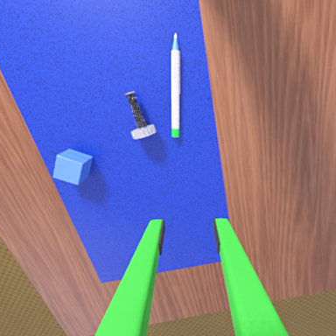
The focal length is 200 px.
depth order the surface at (117, 201) vs the bolt at (138, 118) - farther = the surface at (117, 201)
depth order the surface at (316, 99) vs the surface at (54, 223) - farther = the surface at (54, 223)
depth order the surface at (58, 292) vs the marker at (175, 89) - farther = the surface at (58, 292)
